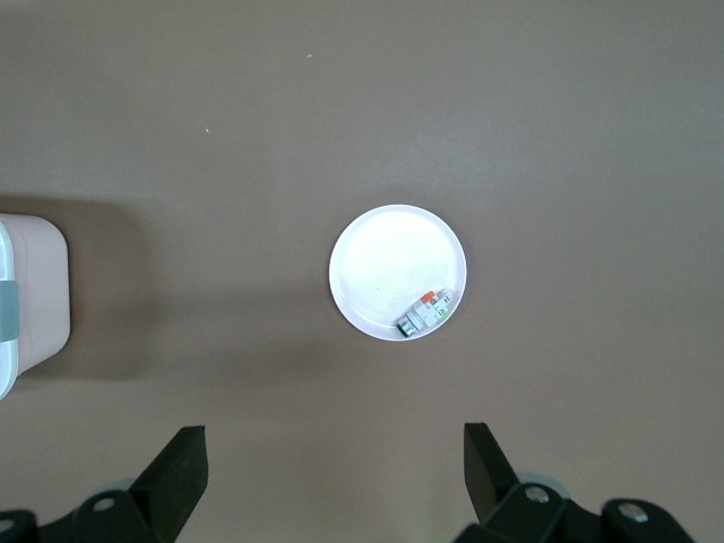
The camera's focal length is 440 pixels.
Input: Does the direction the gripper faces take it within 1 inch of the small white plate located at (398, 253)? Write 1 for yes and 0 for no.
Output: 0
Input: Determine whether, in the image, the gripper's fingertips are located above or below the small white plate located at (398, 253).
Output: below
